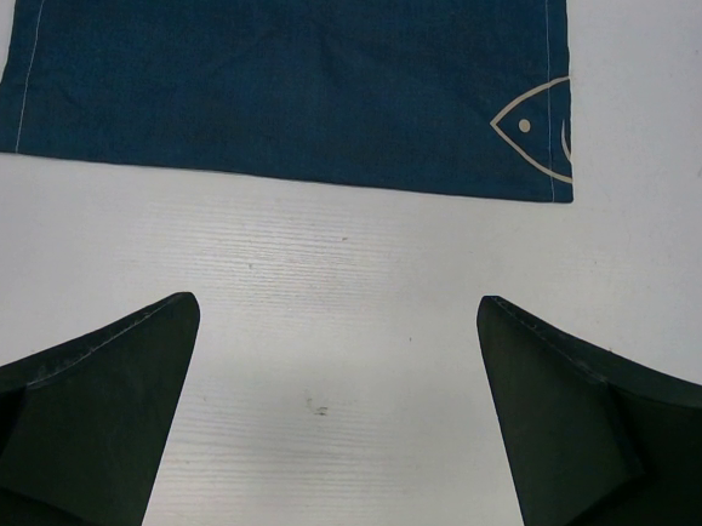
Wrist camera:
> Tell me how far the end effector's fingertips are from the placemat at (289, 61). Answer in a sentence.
The placemat is located 29 centimeters from the end effector's fingertips.
